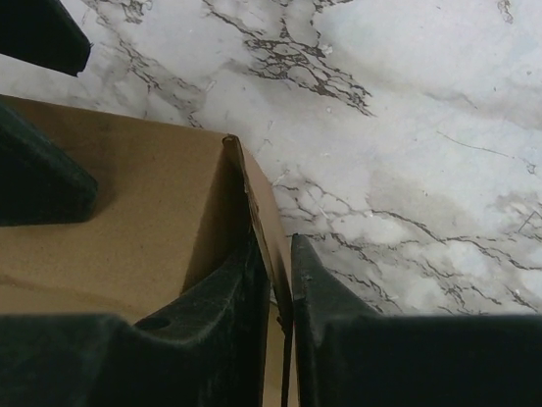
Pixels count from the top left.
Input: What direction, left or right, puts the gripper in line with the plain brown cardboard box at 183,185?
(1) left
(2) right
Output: (1) left
